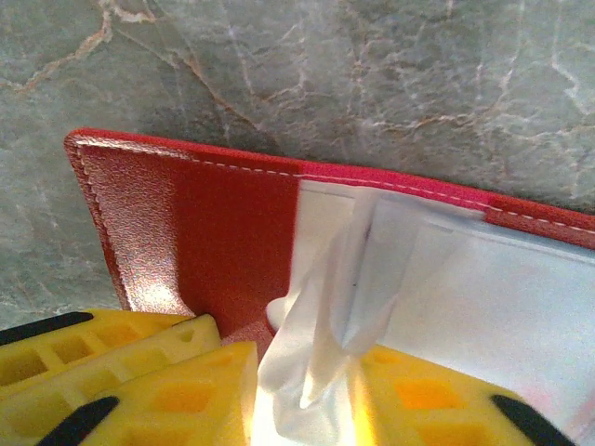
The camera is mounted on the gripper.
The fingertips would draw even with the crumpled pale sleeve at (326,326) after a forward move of 0.4in.
